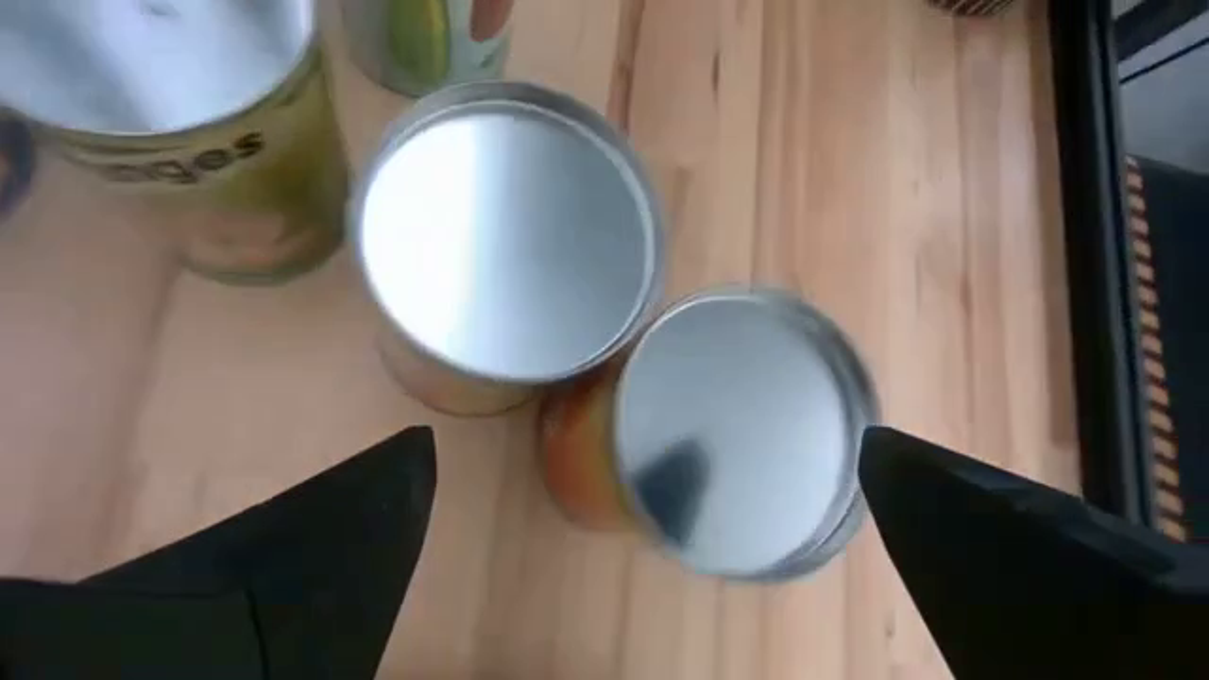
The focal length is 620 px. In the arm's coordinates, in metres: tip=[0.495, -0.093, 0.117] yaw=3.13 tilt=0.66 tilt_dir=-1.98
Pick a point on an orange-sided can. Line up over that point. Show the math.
Orange-sided can: pixel (730, 452)
Going straight down, the gripper lands at: (615, 458)
Error right in the image ≈ 0.028 m
Error up in the image ≈ 0.002 m
Image right, in the arm's axes = (cos(yaw), sin(yaw)) = (cos(3.13), sin(3.13)) = (-1.000, 0.012)
Image up, in the arm's axes = (-sin(yaw), cos(yaw)) = (-0.012, -1.000)
Move = error right × image right + error up × image up = 0.028 × (-1.000, 0.012) + 0.002 × (-0.012, -1.000) = (-0.028, -0.002) m
Goal = tip + move = (0.495, -0.093) + (-0.028, -0.002) = (0.467, -0.095) m
Length of the move = √((-0.028)² + (-0.002)²) = 0.028 m
Lined up to begin with (within 0.02 m)? 0.028 ≥ 0.02, so no
